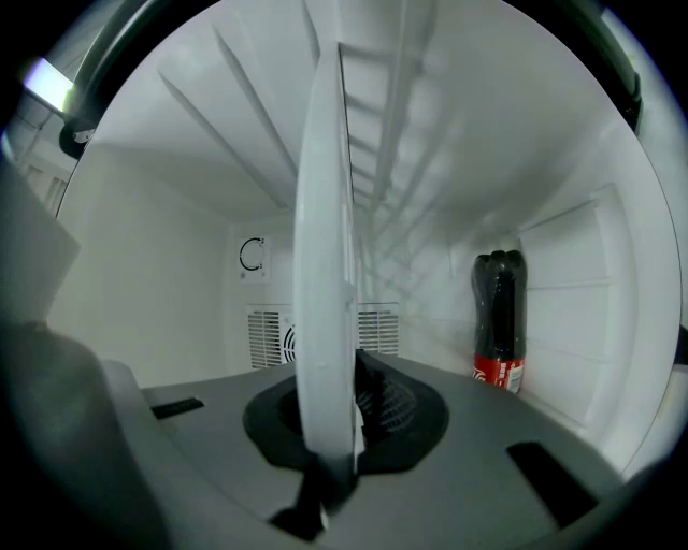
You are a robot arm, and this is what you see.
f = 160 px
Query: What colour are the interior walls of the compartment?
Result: The interior walls are white.
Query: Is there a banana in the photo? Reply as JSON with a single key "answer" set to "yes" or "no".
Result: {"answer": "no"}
Query: For this image, is the vent near (266, 335) less than 0.4 m away from the camera? (Y/N)
Result: Y
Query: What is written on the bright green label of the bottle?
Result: The label is red, not green.
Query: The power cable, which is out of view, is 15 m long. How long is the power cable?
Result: The power cable is 15 m long.
